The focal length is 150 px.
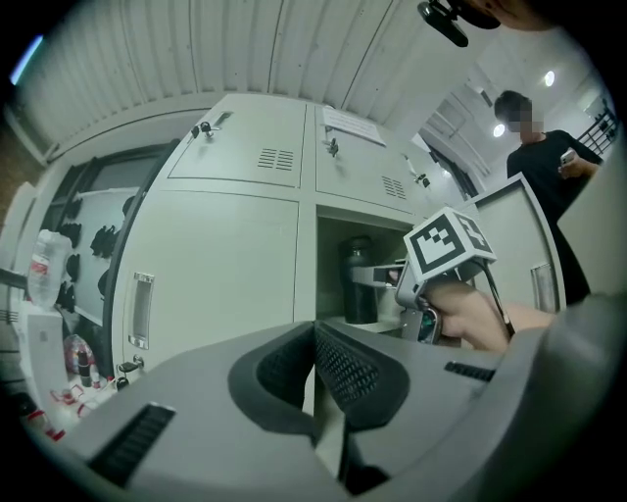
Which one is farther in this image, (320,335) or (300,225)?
(300,225)

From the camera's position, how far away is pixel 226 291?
178 mm

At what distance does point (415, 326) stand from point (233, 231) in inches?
11.07

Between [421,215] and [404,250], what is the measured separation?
107 mm

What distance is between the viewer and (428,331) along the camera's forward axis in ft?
0.47

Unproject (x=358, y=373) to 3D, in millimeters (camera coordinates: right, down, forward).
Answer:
(23, 63, 61)

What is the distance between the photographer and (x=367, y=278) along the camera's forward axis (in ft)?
0.74

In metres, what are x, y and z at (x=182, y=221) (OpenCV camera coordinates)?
(-0.207, -0.046, 0.189)

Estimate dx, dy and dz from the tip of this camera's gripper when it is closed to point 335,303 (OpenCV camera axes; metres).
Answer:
(0.090, 0.179, 0.508)

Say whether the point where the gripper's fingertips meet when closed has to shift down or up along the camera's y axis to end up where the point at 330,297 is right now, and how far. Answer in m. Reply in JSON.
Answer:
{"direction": "down", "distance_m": 0.153}

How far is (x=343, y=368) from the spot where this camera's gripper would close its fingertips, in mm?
42

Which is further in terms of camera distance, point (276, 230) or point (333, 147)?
point (333, 147)

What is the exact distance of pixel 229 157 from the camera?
24.8 cm

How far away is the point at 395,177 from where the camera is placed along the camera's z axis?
0.36 metres

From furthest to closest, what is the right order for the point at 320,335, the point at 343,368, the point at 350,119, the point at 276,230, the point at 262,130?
the point at 350,119, the point at 262,130, the point at 276,230, the point at 320,335, the point at 343,368

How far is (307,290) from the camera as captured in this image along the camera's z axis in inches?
8.09

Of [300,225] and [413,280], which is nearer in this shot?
[413,280]

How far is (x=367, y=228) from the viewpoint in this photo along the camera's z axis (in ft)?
1.19

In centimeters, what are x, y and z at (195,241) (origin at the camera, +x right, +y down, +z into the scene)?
(-17.4, -1.2, 18.6)

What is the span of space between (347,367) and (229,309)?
0.542 ft

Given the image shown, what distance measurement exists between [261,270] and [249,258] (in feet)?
0.08

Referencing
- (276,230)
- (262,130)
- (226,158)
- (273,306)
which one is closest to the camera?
(273,306)

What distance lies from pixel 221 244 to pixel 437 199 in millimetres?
610

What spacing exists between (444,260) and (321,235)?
0.28 meters

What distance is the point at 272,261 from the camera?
0.21 m

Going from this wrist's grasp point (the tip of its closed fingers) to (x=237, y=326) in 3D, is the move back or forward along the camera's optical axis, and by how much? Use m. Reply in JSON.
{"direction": "forward", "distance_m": 0.058}

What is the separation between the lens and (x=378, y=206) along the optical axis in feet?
0.98
